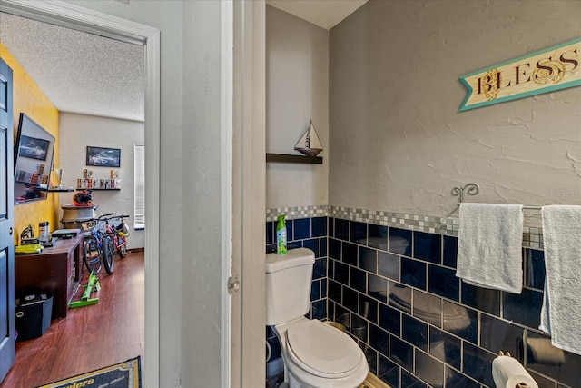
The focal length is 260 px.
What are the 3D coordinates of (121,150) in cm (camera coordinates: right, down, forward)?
(-308, -79, 479)

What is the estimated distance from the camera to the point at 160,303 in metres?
1.41

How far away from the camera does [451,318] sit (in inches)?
50.6

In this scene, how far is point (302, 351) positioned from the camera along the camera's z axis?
1.35m

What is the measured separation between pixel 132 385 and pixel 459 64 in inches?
105

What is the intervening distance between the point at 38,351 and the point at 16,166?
64.4 inches

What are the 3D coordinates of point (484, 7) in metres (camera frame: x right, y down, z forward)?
(0.87, -0.83, 1.18)

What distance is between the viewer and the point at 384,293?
5.27 feet

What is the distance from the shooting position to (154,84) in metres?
1.37

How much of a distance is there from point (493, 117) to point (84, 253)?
469 centimetres

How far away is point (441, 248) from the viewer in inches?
52.1

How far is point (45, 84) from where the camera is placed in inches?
124

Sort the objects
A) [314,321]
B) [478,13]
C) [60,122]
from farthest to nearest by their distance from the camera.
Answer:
1. [60,122]
2. [314,321]
3. [478,13]

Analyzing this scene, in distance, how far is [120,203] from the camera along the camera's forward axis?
484 centimetres

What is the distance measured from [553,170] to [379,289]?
3.39 feet

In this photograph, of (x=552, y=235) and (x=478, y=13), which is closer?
(x=552, y=235)

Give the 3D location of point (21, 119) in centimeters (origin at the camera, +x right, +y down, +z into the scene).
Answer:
(-257, -71, 251)

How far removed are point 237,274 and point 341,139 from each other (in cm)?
136

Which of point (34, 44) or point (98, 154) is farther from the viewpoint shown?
point (98, 154)

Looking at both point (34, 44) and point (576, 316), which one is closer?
point (576, 316)

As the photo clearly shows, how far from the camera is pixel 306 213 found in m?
1.91

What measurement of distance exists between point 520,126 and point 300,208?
1.24m

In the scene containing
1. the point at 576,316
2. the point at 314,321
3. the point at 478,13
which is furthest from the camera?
the point at 314,321
